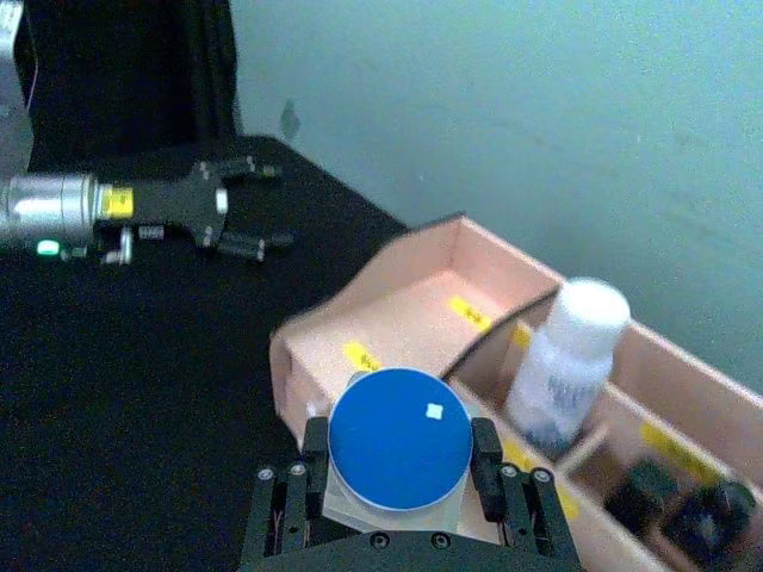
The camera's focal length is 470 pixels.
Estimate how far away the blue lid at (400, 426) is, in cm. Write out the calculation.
Physical size ≈ 4.5 cm
Edges: (400, 368), (400, 509)
Size in the image = 509 - 368 = 141 px
Distance = focal length * physical size / size in the image = 470 * 4.5 / 141 = 15.0 cm
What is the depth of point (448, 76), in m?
0.514
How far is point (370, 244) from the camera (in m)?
0.611
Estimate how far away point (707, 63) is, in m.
0.329
